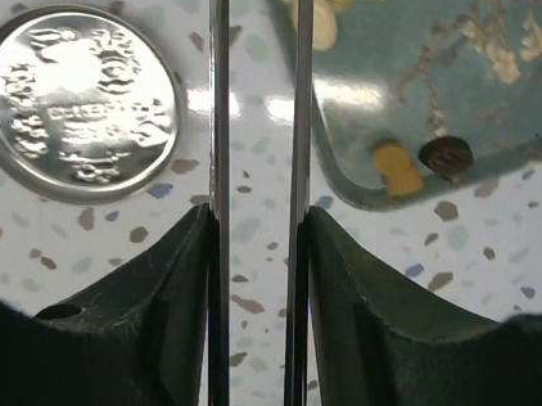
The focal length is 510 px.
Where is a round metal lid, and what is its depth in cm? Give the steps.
Position in the image: (77, 103)
Opposite edges: (0, 29), (150, 179)
Size in pixels = sqrt((150 - 0)^2 + (179 - 29)^2) = 212 px
Actual size: about 13.6 cm
Distance = focal length * actual size / size in pixels = 510 * 13.6 / 212 = 32.7 cm
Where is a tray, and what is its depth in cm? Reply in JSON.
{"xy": [514, 43], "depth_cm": 33.1}
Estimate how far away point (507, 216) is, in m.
0.393
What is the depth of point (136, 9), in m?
0.317
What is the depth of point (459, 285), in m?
0.418
